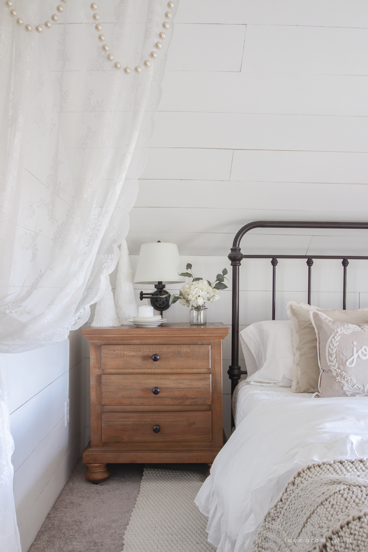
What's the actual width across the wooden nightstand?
0.79 m.

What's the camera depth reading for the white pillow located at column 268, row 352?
2.16 m.

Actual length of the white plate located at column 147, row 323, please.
0.17 m.

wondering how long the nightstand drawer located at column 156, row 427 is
0.49 m.

